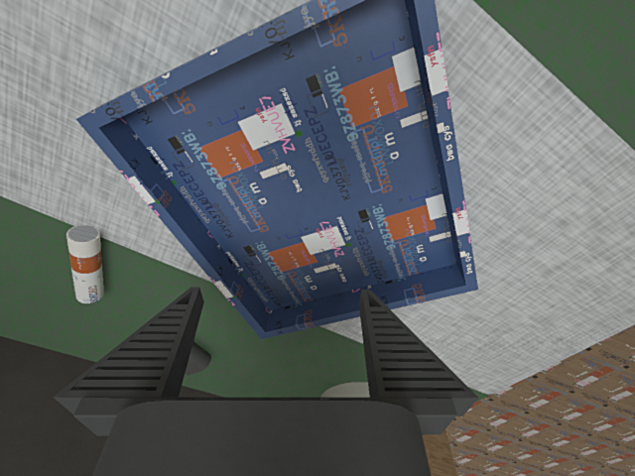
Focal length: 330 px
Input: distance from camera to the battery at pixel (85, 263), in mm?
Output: 228mm.
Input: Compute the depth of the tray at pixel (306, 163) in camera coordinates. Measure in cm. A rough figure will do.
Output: 19cm.
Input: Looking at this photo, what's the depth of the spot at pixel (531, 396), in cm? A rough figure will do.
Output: 216cm.
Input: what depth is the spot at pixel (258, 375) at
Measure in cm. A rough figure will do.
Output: 35cm.
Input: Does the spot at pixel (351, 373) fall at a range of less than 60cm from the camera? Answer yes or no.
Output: Yes.
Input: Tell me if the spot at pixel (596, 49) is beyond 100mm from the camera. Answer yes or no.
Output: Yes.
